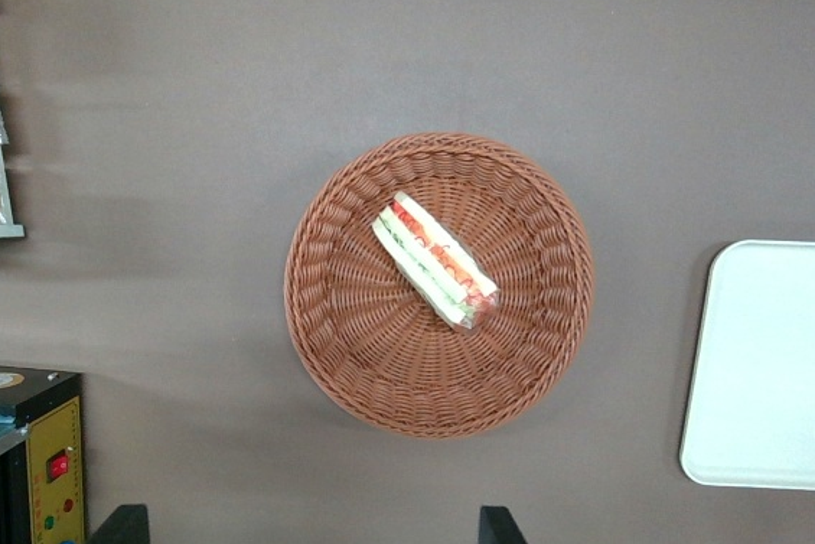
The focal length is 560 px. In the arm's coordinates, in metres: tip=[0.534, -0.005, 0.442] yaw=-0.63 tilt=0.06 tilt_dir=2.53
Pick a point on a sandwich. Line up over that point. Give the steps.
Sandwich: at (433, 260)
Spot straight below the gripper: (369, 317)
Gap right in the picture ≈ 0.060 m
Gap up in the picture ≈ 0.061 m
Picture right, in the arm's axes = (cos(yaw), sin(yaw)) = (cos(-0.63), sin(-0.63)) = (0.808, -0.589)
Picture up, in the arm's axes = (-sin(yaw), cos(yaw)) = (0.589, 0.808)
Move = gap right · picture right + gap up · picture up = 0.060 · (0.808, -0.589) + 0.061 · (0.589, 0.808) = (0.084, 0.014) m
Target = tip + move = (0.534, -0.005) + (0.084, 0.014) = (0.618, 0.009) m
Distance to move = √(0.084² + 0.014²) = 0.085 m
Lined up already (within 0.02 m)? 0.085 ≥ 0.02, so no
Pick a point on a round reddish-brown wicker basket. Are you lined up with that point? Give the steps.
Round reddish-brown wicker basket: at (342, 328)
Spot straight below the gripper: (369, 317)
Gap right in the picture ≈ -0.028 m
Gap up in the picture ≈ -0.011 m
Picture right, in the arm's axes = (cos(yaw), sin(yaw)) = (cos(-0.63), sin(-0.63)) = (0.808, -0.589)
Picture up, in the arm's axes = (-sin(yaw), cos(yaw)) = (0.589, 0.808)
Move = gap right · picture right + gap up · picture up = -0.028 · (0.808, -0.589) + (-0.011) · (0.589, 0.808) = (-0.029, 0.008) m
Target = tip + move = (0.534, -0.005) + (-0.029, 0.008) = (0.505, 0.003) m
Distance to move = √((-0.029)² + 0.008²) = 0.030 m
Lined up (within 0.02 m)? 0.030 ≥ 0.02, so no
